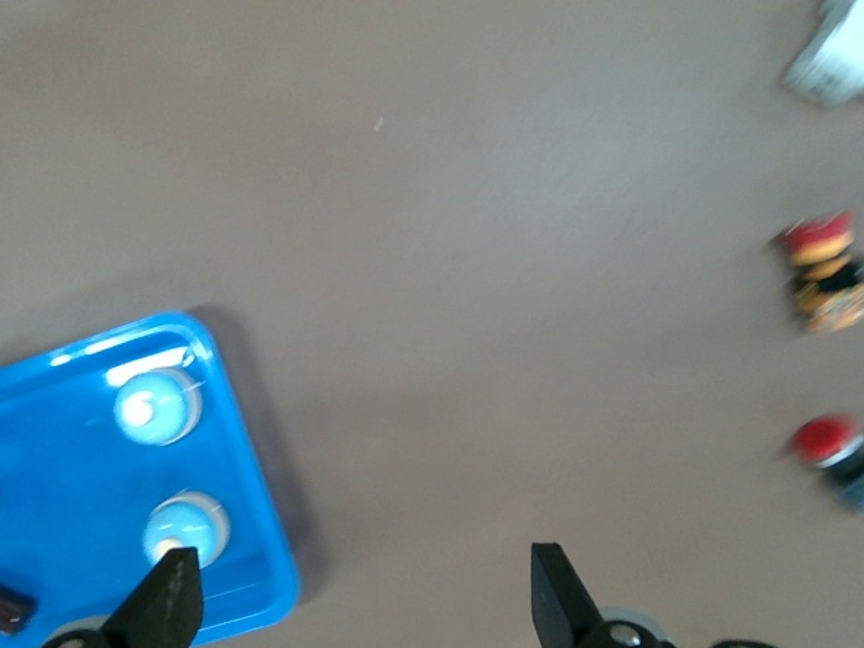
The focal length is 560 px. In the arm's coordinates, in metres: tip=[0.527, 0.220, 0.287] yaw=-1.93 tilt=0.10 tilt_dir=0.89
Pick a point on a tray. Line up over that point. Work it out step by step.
Tray: pixel (247, 480)
Going straight down, the gripper lands at: (418, 393)
Gap right in the picture ≈ -0.132 m
Gap up in the picture ≈ -0.063 m
Picture right, in the arm's axes = (cos(yaw), sin(yaw)) = (cos(-1.93), sin(-1.93)) = (-0.352, -0.936)
Picture up, in the arm's axes = (-sin(yaw), cos(yaw)) = (0.936, -0.352)
Move = gap right × picture right + gap up × picture up = -0.132 × (-0.352, -0.936) + (-0.063) × (0.936, -0.352) = (-0.013, 0.146) m
Target = tip + move = (0.527, 0.220) + (-0.013, 0.146) = (0.514, 0.366) m
Length of the move = √((-0.013)² + 0.146²) = 0.147 m
Lined up to begin with (within 0.02 m)? 0.147 ≥ 0.02, so no
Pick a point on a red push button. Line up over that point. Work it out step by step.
Red push button: pixel (824, 443)
Going straight down, the gripper lands at: (418, 393)
Gap right in the picture ≈ 0.300 m
Gap up in the picture ≈ -0.034 m
Picture right, in the arm's axes = (cos(yaw), sin(yaw)) = (cos(-1.93), sin(-1.93)) = (-0.352, -0.936)
Picture up, in the arm's axes = (-sin(yaw), cos(yaw)) = (0.936, -0.352)
Move = gap right × picture right + gap up × picture up = 0.300 × (-0.352, -0.936) + (-0.034) × (0.936, -0.352) = (-0.137, -0.269) m
Target = tip + move = (0.527, 0.220) + (-0.137, -0.269) = (0.390, -0.049) m
Length of the move = √((-0.137)² + (-0.269)²) = 0.302 m
Lined up to begin with (within 0.02 m)? 0.302 ≥ 0.02, so no
